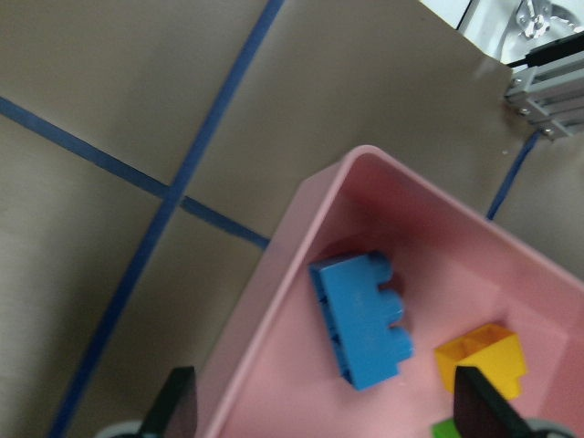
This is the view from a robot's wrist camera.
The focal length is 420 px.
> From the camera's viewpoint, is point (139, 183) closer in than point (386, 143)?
Yes
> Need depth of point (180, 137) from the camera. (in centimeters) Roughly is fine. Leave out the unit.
30
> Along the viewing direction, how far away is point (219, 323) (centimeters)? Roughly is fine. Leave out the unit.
32
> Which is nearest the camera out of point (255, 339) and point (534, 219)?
point (255, 339)
